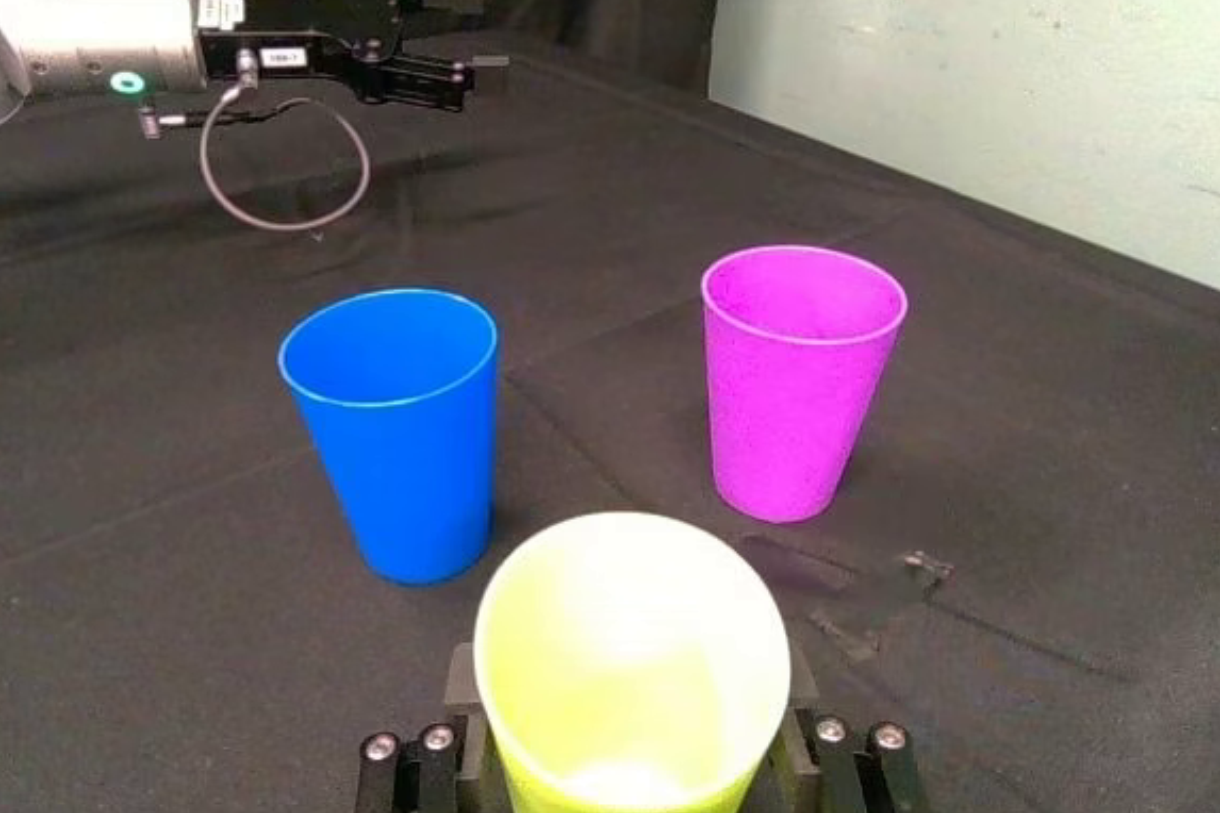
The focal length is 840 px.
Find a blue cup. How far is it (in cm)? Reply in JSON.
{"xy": [390, 373], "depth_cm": 28.2}
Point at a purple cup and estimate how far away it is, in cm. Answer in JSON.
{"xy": [803, 320], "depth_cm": 30.1}
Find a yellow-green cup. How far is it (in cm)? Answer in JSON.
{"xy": [633, 660], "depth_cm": 18.0}
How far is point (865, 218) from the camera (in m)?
0.499
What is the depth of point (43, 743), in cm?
23.3
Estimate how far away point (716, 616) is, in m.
0.170
